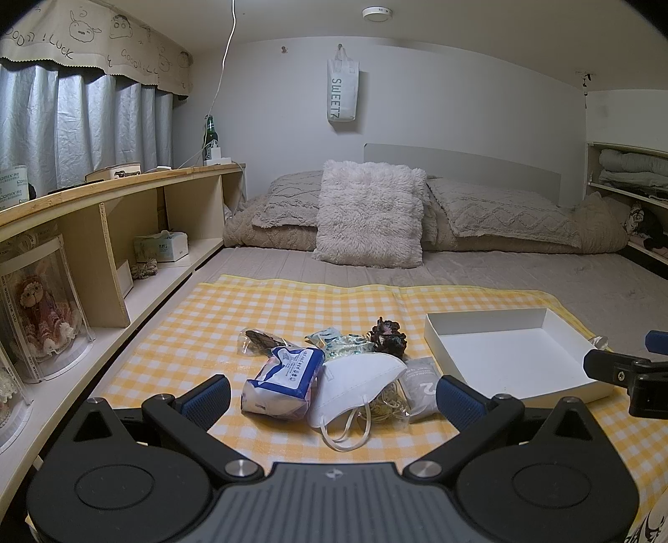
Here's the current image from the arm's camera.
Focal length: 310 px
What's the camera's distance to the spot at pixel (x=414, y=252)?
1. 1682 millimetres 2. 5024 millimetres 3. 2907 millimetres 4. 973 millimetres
4
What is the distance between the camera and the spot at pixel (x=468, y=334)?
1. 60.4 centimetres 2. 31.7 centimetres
1
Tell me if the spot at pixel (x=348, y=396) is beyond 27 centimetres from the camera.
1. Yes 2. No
1
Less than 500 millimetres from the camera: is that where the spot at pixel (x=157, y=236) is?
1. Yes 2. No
2
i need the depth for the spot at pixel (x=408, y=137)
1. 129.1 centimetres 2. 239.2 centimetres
1
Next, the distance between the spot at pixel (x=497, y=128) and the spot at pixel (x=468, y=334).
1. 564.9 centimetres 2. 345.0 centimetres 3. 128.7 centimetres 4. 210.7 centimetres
3
